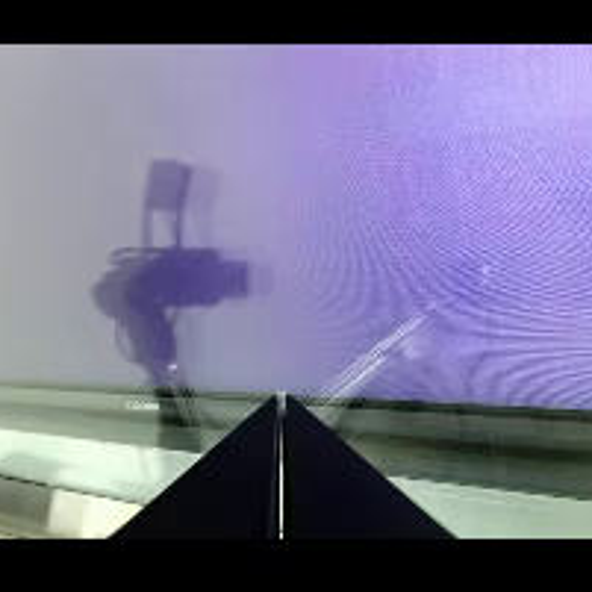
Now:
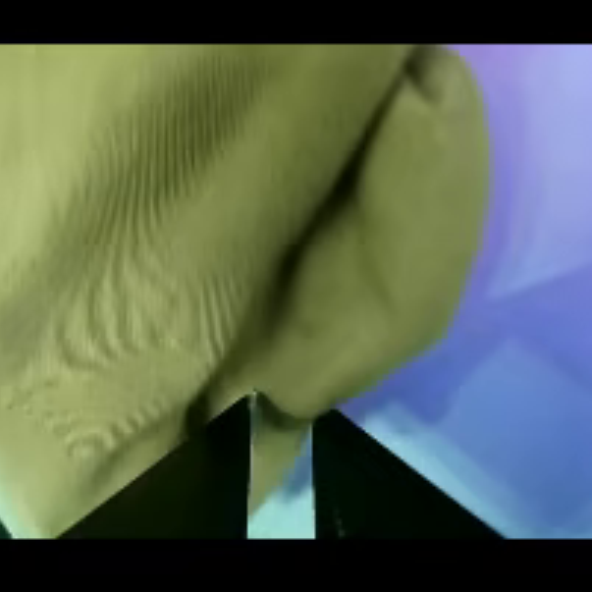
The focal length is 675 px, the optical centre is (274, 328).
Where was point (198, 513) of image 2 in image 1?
on the gripper
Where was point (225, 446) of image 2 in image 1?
on the gripper
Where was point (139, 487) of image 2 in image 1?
on the gripper
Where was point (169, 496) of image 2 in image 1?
on the gripper
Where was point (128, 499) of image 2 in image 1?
on the gripper
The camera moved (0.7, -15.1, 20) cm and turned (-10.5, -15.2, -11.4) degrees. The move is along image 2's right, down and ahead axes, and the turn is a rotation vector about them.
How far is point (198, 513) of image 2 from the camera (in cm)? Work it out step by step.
In image 1: it moves with the camera, so can't triangulate
Depth by eye: about 13.1 cm
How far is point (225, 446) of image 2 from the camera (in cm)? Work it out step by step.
In image 1: it moves with the camera, so can't triangulate
Depth by eye: about 16.1 cm
